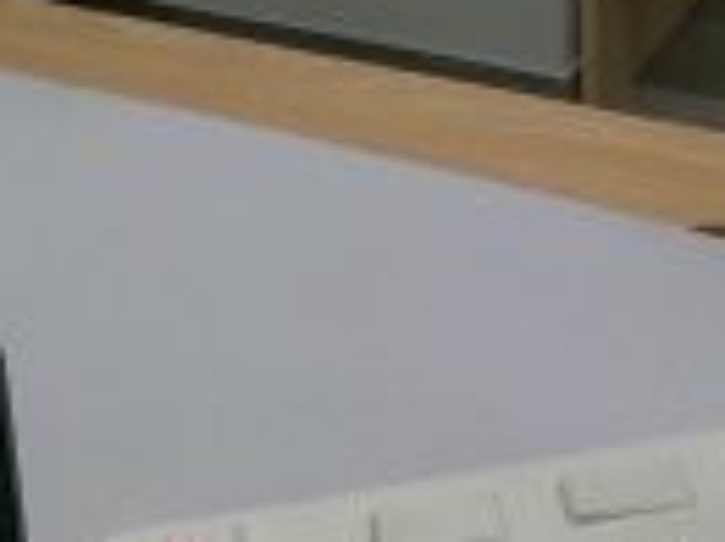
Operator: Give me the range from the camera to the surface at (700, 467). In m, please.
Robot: 0.274 metres or so.
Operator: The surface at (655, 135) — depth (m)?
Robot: 0.485 metres or so.
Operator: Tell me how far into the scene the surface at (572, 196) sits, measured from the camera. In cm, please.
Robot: About 45.6 centimetres.
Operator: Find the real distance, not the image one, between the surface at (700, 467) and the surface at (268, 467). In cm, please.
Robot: Best guess: 11.6 centimetres.
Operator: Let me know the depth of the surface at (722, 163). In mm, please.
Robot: It's 462 millimetres away.
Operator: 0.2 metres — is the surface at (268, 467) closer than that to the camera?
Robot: No
